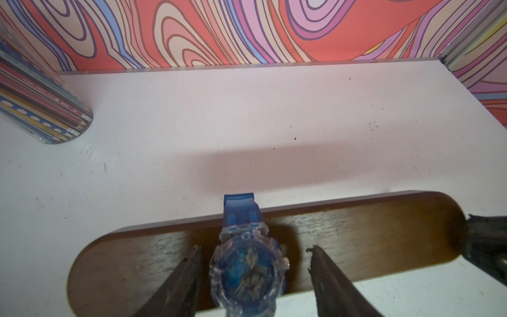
Prompt: depth from camera for the watch
a) 83 millimeters
b) 144 millimeters
Response: a) 83 millimeters

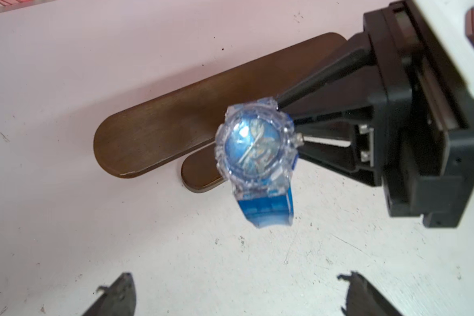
Prompt: depth from camera for the translucent blue watch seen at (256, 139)
a) 203 millimeters
b) 120 millimeters
c) 72 millimeters
Response: b) 120 millimeters

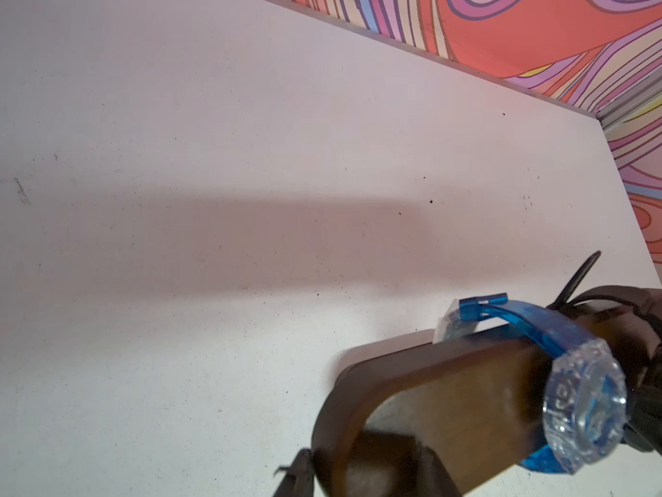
Prompt: depth from camera for the translucent blue watch
a) 455 millimeters
b) 177 millimeters
c) 284 millimeters
d) 110 millimeters
Response: d) 110 millimeters

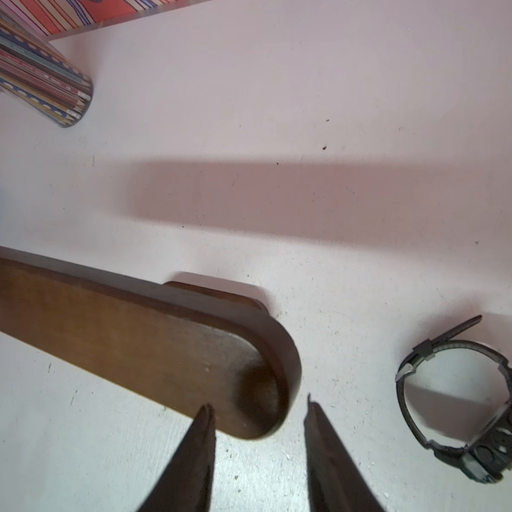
Prompt: depth from camera for the black watch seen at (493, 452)
a) 325 millimeters
b) 74 millimeters
c) 35 millimeters
d) 155 millimeters
Response: d) 155 millimeters

